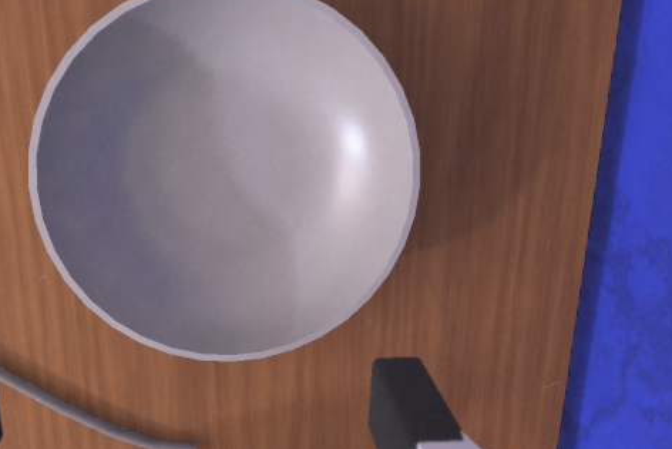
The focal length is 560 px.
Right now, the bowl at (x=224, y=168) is 0.153 m from the gripper tips.
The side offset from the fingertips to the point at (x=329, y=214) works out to 0.052 m right.
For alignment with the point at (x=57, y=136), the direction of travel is left.
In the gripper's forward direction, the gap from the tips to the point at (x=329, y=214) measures 0.149 m.
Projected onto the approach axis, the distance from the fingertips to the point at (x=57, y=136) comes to 0.127 m.
